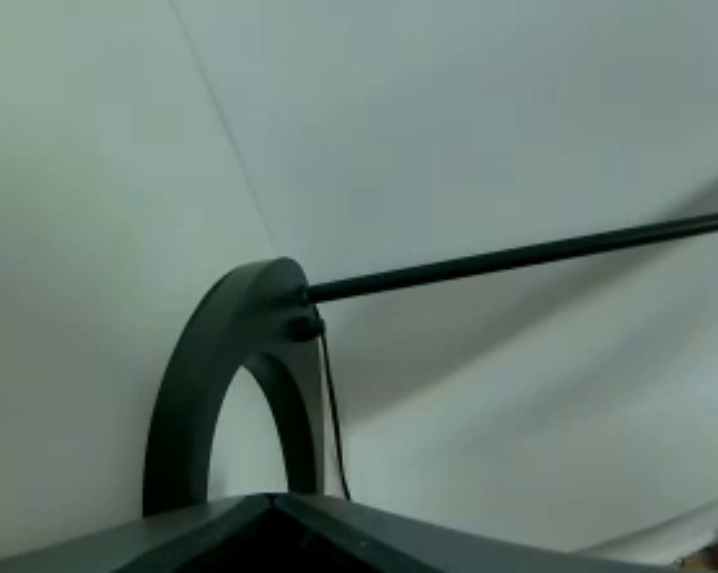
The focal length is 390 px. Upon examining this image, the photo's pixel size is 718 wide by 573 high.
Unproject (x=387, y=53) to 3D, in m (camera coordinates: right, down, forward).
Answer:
(0.020, -0.126, 0.199)

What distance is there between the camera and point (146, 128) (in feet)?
0.401

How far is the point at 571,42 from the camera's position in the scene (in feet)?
0.673

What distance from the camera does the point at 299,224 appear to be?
0.834 ft

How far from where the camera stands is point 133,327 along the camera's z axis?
0.308ft

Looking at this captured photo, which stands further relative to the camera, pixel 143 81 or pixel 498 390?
pixel 498 390

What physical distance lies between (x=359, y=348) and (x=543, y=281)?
0.514ft

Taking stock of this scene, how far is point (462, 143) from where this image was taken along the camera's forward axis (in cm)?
23.6

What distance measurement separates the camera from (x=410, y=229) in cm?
26.7

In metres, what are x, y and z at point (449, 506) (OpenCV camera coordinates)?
(0.108, 0.238, 0.399)

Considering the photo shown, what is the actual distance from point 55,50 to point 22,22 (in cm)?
1.3

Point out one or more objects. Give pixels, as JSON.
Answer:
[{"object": "base ring", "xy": [182, 400]}]

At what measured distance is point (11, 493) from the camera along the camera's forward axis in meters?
0.046

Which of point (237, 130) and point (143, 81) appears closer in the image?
point (143, 81)

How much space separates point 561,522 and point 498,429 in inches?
4.74

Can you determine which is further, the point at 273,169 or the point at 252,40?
the point at 273,169

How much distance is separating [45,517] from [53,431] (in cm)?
1.8

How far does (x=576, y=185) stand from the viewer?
262 mm
